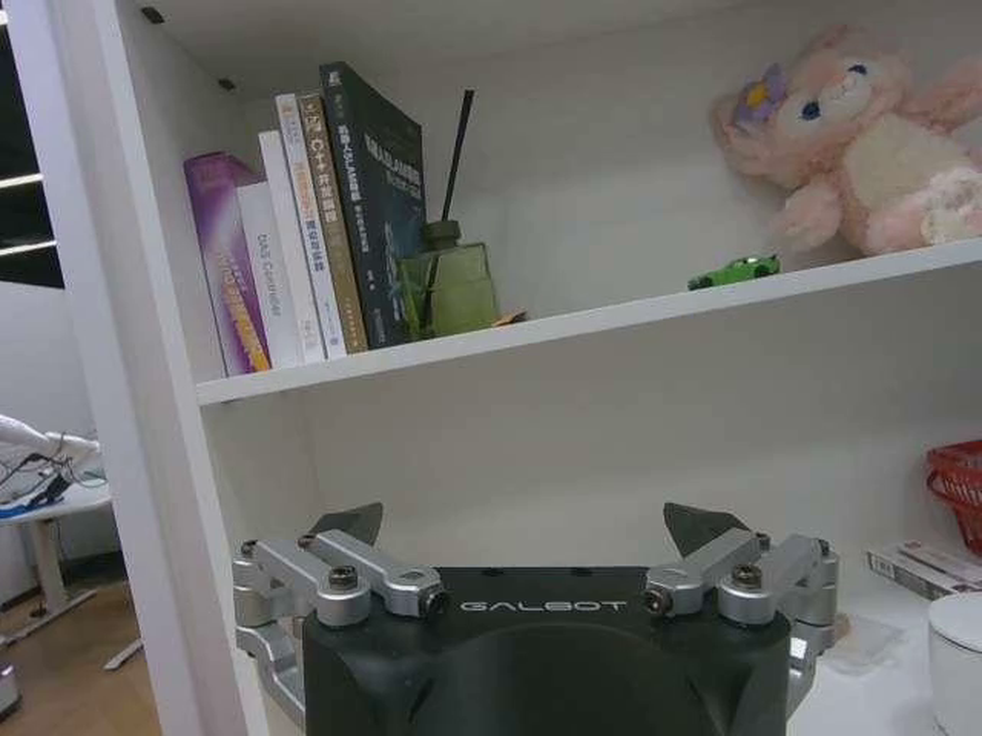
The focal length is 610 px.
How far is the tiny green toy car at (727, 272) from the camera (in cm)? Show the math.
Physical span ≈ 7.8 cm
Edge pixels: (691, 280), (778, 262)
Apparent span = √((778 − 691)² + (280 − 262)²) = 89 px
Depth = focal length × physical span ÷ apparent span = 610 × 7.8 ÷ 89 = 53.5 cm
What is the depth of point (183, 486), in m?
0.75
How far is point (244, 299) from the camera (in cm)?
54.8
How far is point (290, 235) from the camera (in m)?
0.54
